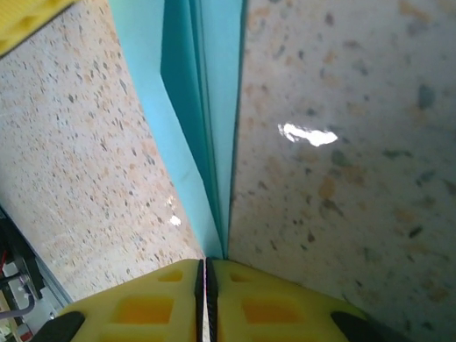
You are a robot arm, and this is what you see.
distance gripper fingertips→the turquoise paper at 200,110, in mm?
47
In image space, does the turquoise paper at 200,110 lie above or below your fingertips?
above
